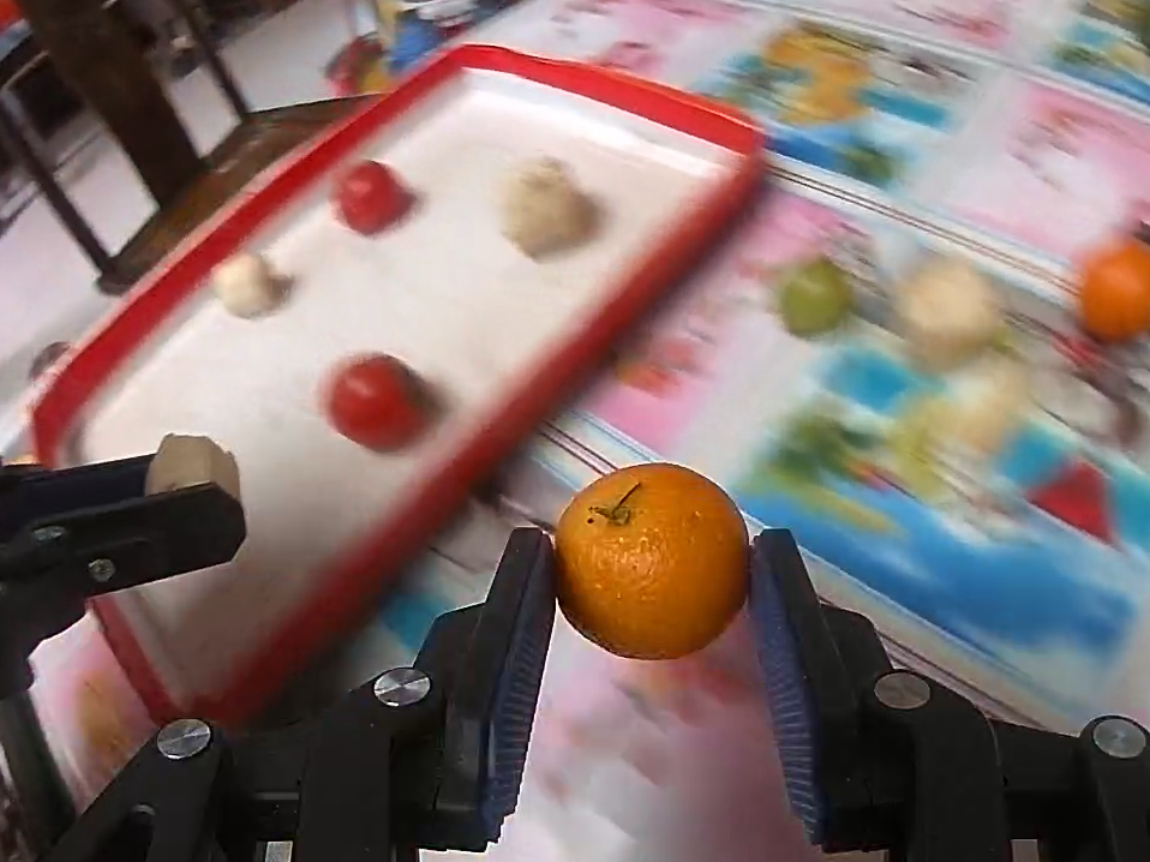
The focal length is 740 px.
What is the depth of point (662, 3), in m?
0.422
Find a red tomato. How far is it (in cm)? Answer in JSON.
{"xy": [371, 397], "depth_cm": 21.9}
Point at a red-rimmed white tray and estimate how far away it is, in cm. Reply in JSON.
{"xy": [498, 328], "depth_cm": 26.2}
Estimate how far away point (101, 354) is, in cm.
27.2
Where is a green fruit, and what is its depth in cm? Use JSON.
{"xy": [812, 300], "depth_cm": 22.6}
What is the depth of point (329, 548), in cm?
21.3
